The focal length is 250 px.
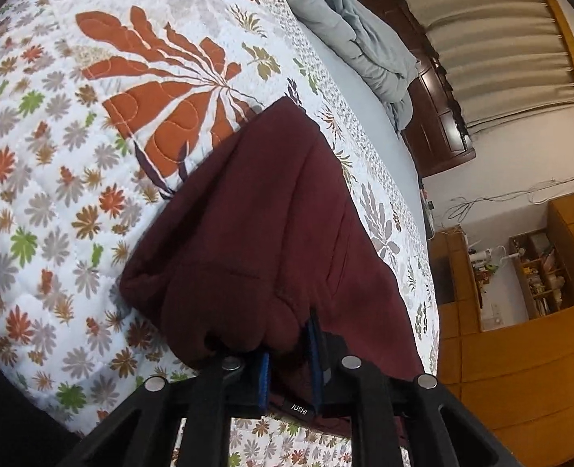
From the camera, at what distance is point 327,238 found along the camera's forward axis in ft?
0.56

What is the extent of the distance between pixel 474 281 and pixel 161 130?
7.486 ft

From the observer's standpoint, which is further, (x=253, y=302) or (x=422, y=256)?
(x=422, y=256)

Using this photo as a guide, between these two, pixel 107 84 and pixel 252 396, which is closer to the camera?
pixel 252 396

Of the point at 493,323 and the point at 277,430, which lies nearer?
the point at 277,430

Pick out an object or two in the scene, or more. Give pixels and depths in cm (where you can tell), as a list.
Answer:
- maroon pants [255,226]: 11.2 cm
- grey blanket [361,43]: 76.8 cm
- dark wooden headboard [438,108]: 149.8 cm
- floral quilt [44,137]

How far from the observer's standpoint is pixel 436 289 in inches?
74.11

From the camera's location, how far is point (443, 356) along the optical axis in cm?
136.8

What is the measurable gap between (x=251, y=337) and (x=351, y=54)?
1.09m

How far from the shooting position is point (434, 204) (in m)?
2.10

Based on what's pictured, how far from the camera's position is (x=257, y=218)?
0.383ft

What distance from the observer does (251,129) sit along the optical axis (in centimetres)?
15.6

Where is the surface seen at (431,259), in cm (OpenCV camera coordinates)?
(139.2, 23.1, 210.5)

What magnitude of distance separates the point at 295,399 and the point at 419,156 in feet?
6.82

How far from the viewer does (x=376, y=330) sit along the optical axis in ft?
0.75

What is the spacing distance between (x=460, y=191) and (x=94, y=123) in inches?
100.89

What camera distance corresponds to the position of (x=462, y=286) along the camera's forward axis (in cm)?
168.5

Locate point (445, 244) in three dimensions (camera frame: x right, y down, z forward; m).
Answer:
(1.566, 0.083, 2.104)
